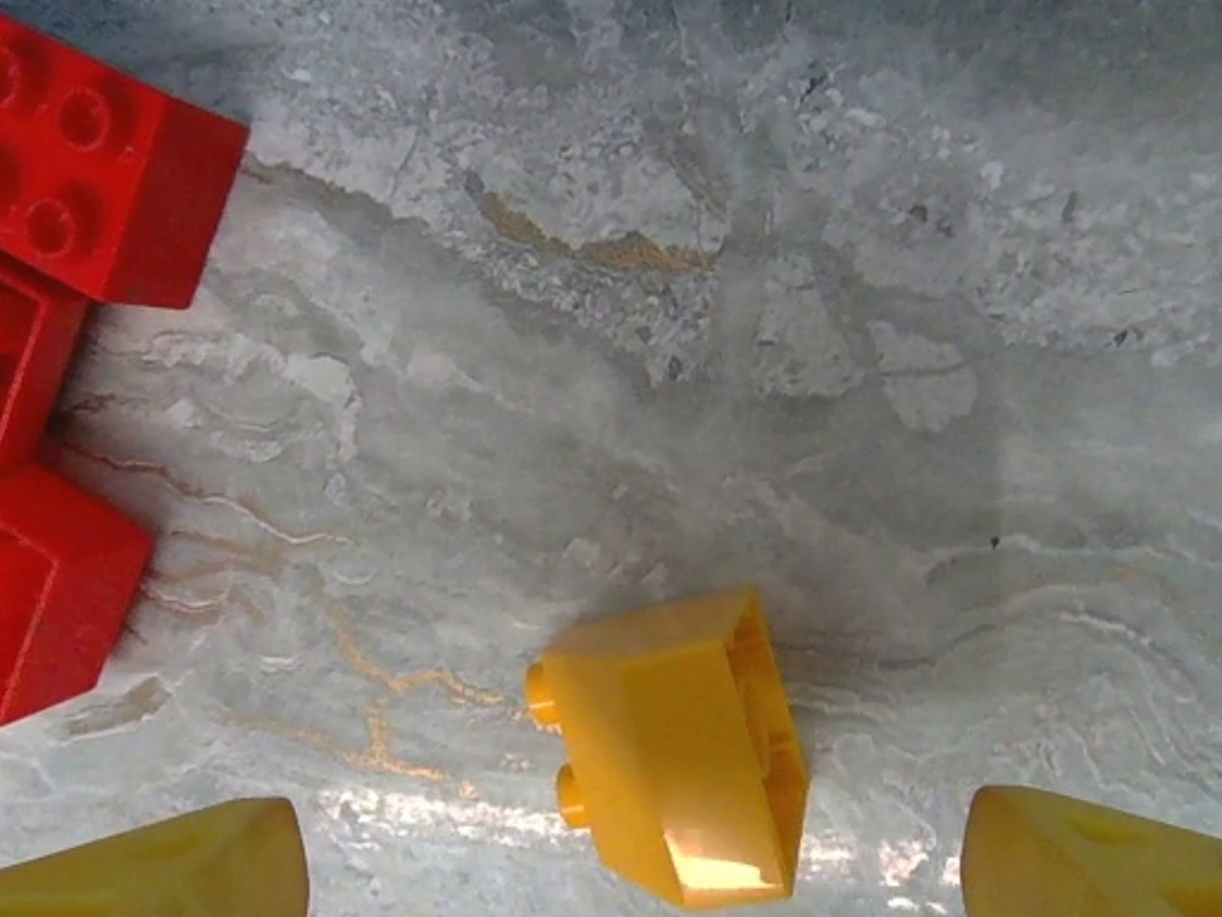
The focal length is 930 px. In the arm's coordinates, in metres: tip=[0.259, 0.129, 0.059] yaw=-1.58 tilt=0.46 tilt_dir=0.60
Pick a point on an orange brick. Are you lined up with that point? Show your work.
Orange brick: pixel (682, 749)
Spot straight below the gripper: (670, 782)
Error right in the image ≈ 0.002 m
Error up in the image ≈ 0.004 m
Image right, in the arm's axes = (cos(yaw), sin(yaw)) = (cos(-1.58), sin(-1.58)) = (-0.009, -1.000)
Image up, in the arm's axes = (-sin(yaw), cos(yaw)) = (1.000, -0.009)
Move = error right × image right + error up × image up = 0.002 × (-0.009, -1.000) + 0.004 × (1.000, -0.009) = (0.004, -0.002) m
Target = tip + move = (0.259, 0.129) + (0.004, -0.002) = (0.263, 0.127) m
Length of the move = √(0.004² + (-0.002)²) = 0.004 m
Lined up (within 0.02 m)? 0.004 < 0.02, so yes
